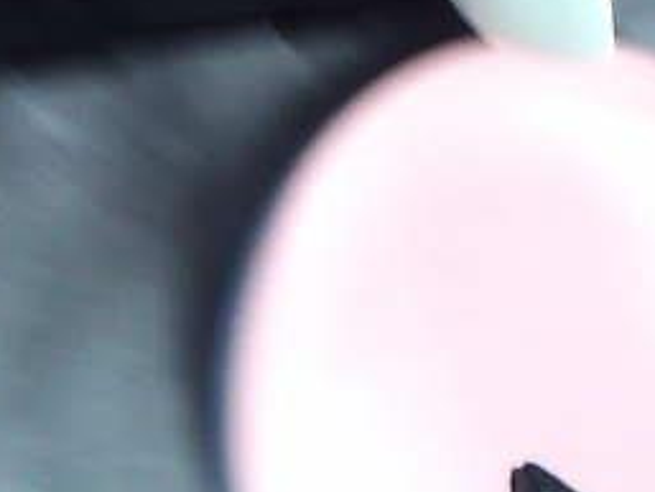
How far into the scene is the pink plate at pixel (597, 429), counting from the camera? Roughly is fine.
32 centimeters.

How far is point (177, 460) to the pink plate at pixel (597, 429)? Roughly is fine.
11 centimeters.

need distance point (335, 452) to point (197, 98)
Roughly is fine.
9 centimeters.

Please tell me the depth of point (335, 452) as seen from the camera. Roughly is fine.
28 centimeters.

What depth does the camera see point (393, 421) at? Roughly is fine.
29 centimeters.

Could you estimate how far point (312, 429) is from the camera? Roughly is fine.
28 centimeters.

How much further from the camera does point (640, 416) appear to be than point (177, 460)? Roughly is fine.
5 centimeters.

